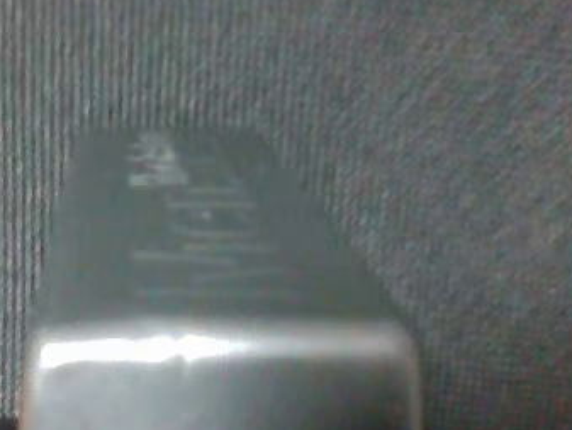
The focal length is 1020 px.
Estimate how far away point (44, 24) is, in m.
0.20
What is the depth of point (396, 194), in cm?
20.5
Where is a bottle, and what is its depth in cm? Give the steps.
Pixel: (211, 378)
Edges: (24, 379), (420, 379)
Span in pixels = 420 - 24 = 396 px
Real span ~ 3.6 cm
Distance = focal length * real span / span in pixels = 1020 * 3.6 / 396 = 9.3 cm
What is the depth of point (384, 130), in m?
0.20
